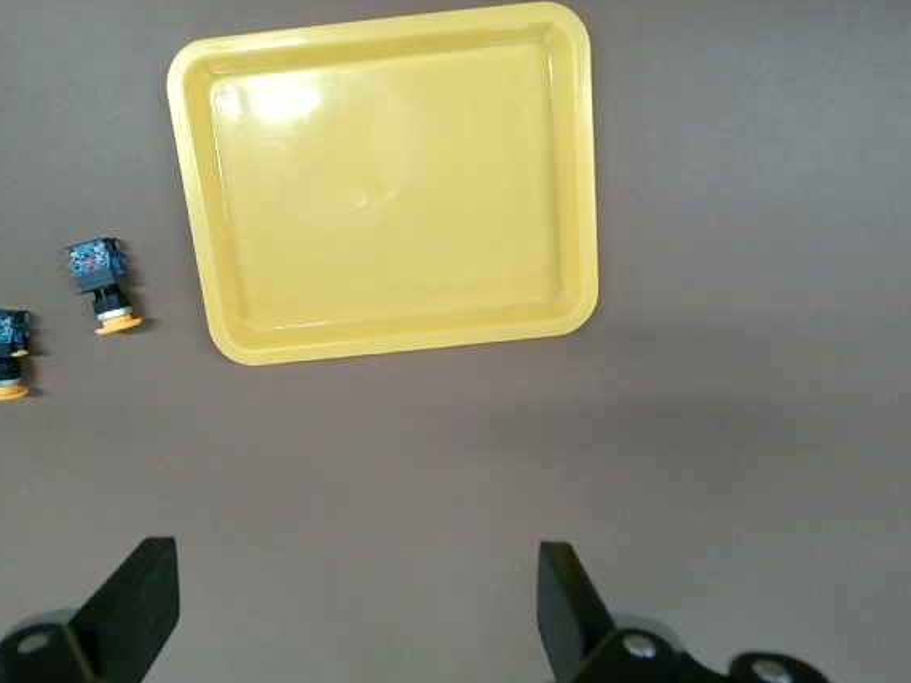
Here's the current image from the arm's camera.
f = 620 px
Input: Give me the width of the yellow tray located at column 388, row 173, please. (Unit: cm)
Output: about 33.0 centimeters
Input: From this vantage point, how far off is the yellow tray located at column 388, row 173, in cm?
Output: about 52.4 centimeters
